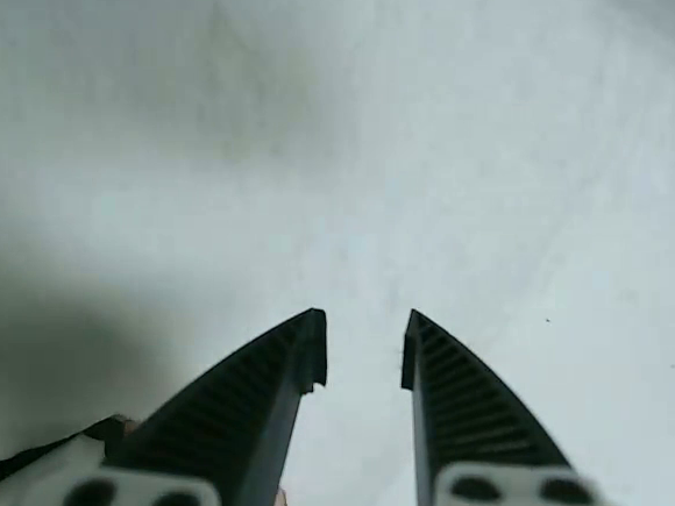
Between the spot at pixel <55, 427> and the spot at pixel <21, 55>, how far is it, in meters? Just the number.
0.127
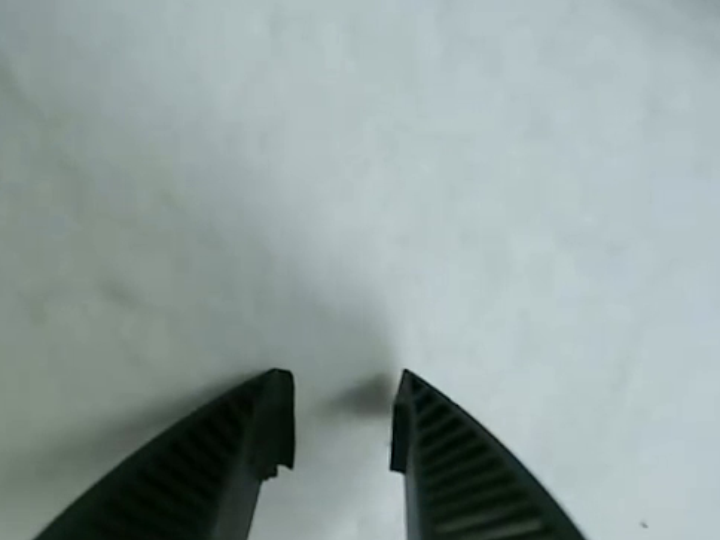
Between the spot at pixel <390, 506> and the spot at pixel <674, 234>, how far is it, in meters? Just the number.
0.076
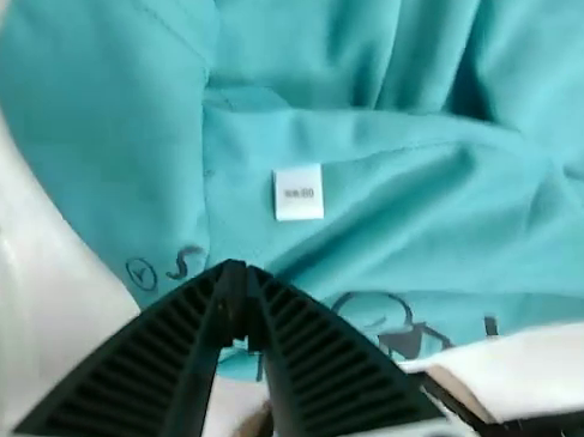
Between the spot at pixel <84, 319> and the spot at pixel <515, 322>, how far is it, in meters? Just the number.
0.171
